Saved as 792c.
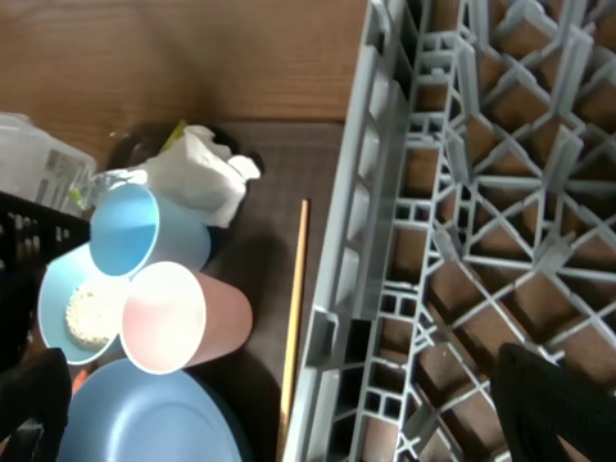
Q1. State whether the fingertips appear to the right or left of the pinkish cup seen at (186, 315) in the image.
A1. right

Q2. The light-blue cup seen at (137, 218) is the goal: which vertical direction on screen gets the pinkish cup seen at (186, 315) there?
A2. up

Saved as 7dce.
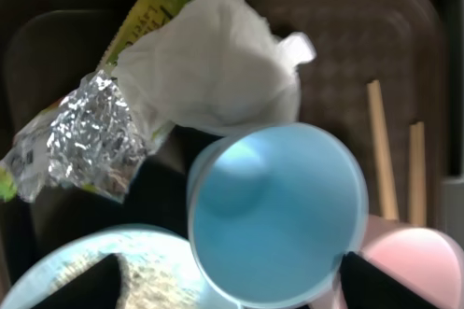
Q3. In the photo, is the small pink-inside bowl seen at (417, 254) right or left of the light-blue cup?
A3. right

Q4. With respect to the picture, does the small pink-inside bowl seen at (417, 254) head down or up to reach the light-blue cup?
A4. up

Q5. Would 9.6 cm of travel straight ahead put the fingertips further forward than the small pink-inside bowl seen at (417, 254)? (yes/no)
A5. yes

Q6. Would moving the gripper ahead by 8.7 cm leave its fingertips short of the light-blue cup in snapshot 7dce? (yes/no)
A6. no

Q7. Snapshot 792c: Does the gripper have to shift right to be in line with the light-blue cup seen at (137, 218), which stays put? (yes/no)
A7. no

